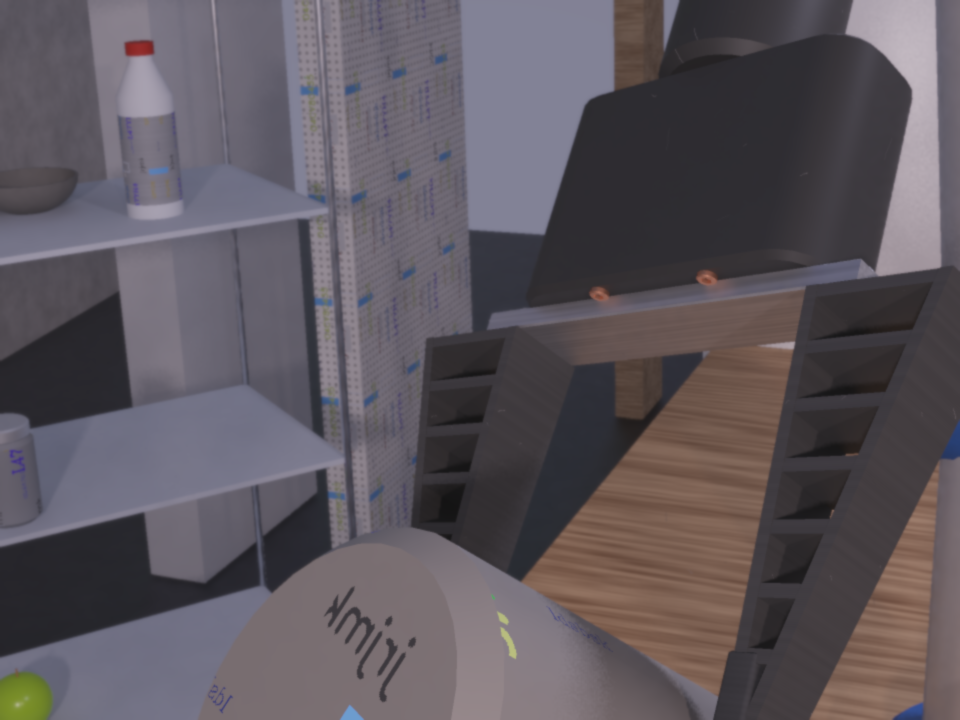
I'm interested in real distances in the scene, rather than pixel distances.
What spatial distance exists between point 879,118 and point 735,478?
626 millimetres

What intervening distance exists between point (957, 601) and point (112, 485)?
125.9 cm

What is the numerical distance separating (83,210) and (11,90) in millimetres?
2539

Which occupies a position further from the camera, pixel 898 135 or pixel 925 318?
pixel 898 135

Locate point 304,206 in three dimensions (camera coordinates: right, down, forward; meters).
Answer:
(-0.191, -0.167, 1.670)

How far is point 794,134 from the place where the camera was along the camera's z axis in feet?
1.182

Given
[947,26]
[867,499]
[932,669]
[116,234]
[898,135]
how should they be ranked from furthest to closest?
[116,234]
[932,669]
[947,26]
[898,135]
[867,499]

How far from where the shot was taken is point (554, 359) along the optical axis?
1.365ft

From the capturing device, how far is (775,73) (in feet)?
1.230

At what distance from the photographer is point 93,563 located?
287.0 centimetres

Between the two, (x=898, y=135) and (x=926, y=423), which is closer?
(x=926, y=423)

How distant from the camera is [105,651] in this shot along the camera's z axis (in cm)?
194.1

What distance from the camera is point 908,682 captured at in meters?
0.735

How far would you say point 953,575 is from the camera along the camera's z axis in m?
0.588

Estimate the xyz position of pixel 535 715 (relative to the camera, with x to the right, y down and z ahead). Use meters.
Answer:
(0.010, 0.064, 0.276)

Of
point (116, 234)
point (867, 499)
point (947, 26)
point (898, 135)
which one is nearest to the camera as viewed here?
point (867, 499)

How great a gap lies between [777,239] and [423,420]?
0.117 meters

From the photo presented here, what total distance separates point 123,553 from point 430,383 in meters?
2.596

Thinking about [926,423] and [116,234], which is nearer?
[926,423]

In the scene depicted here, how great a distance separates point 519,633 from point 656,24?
3.122 m

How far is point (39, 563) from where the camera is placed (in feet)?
9.440

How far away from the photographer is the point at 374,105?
217.4 centimetres

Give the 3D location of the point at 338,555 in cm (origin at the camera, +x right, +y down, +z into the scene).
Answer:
(-2.9, 4.0, 31.3)
